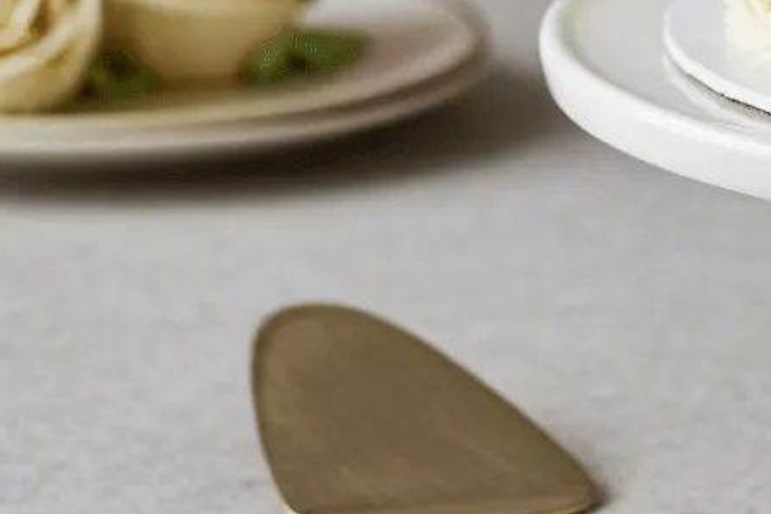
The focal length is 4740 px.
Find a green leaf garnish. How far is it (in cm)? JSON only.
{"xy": [304, 55], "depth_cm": 114.3}
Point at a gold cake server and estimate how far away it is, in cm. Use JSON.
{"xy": [442, 473], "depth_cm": 88.2}
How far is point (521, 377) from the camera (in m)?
0.959
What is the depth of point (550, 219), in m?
1.074
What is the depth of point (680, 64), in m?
0.852
